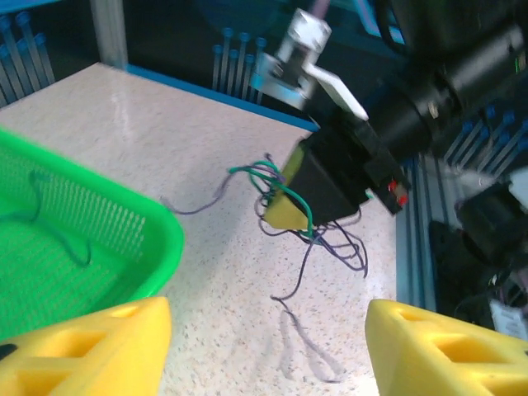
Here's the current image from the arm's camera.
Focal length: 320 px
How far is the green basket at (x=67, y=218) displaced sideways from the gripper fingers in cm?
Close to 24.1 cm to the left.
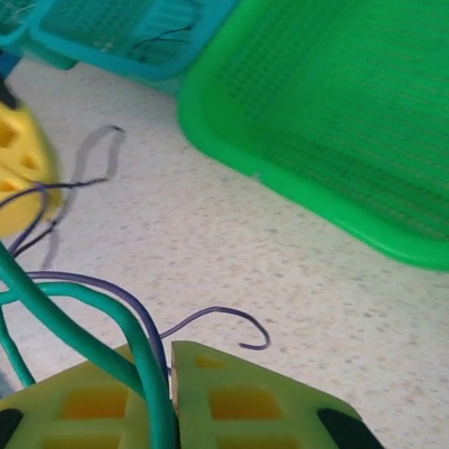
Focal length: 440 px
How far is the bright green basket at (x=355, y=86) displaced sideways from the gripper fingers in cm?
Close to 16.7 cm to the right.
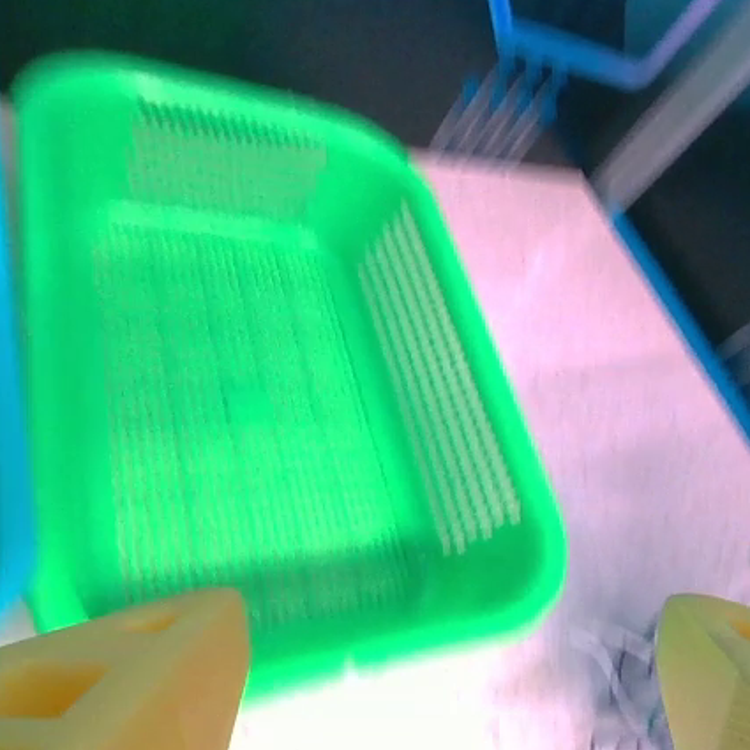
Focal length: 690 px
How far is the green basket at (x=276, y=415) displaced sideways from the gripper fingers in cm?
Close to 11.5 cm to the left.
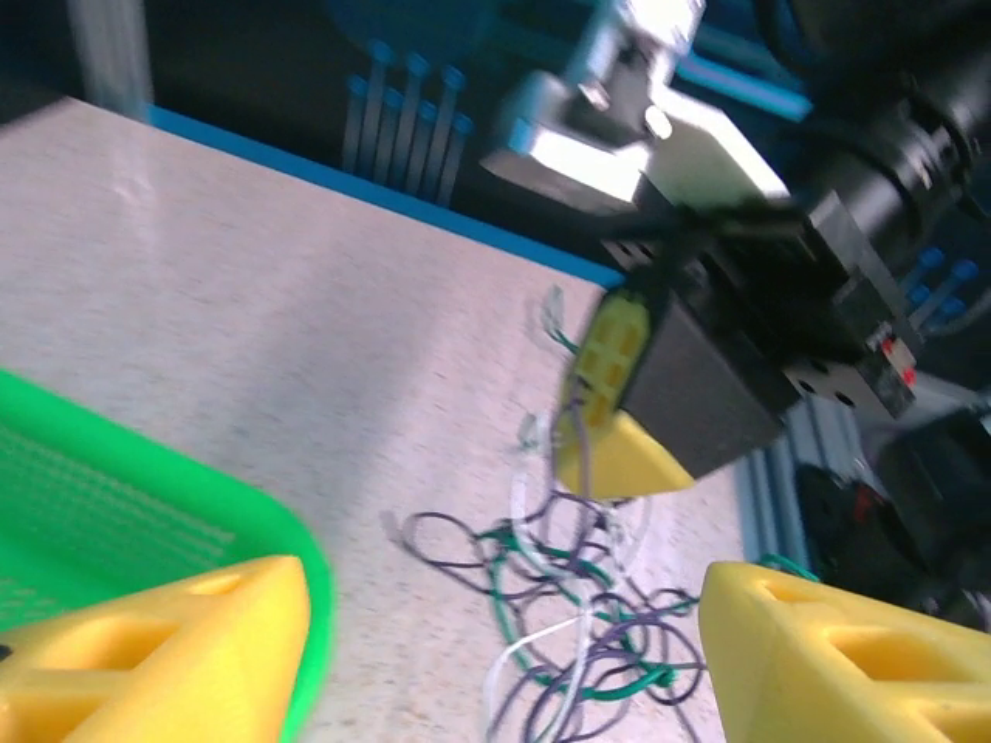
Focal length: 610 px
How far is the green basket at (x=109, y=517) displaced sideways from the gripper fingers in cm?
Close to 17.9 cm to the left.
